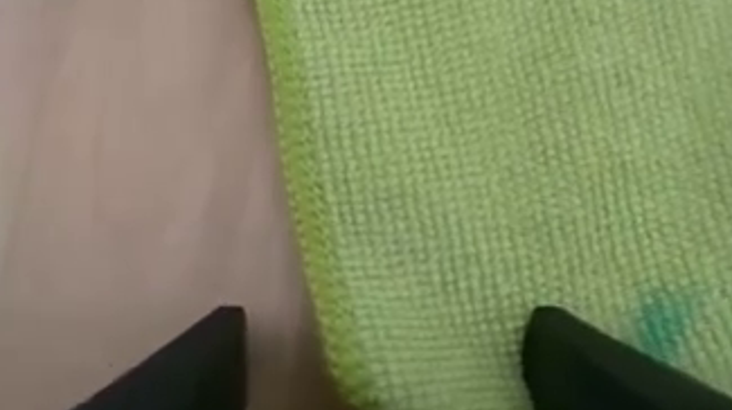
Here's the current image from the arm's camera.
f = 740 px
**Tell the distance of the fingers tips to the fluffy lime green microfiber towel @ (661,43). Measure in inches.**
about 2.3in

